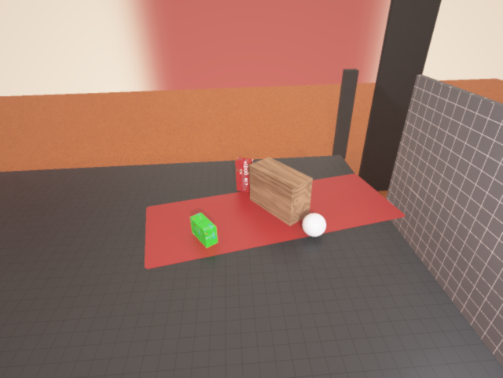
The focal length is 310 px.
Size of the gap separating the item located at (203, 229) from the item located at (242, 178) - 19.8 cm
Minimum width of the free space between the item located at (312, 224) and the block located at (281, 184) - 3.1 cm
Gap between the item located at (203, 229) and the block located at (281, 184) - 17.6 cm
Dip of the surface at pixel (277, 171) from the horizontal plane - 0°
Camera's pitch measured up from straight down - 59°
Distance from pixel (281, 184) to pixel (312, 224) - 12.3 cm
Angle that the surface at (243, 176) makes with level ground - 90°
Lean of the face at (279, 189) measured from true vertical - 0°
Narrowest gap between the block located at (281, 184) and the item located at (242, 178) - 2.7 cm
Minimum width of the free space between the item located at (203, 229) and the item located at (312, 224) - 20.7 cm
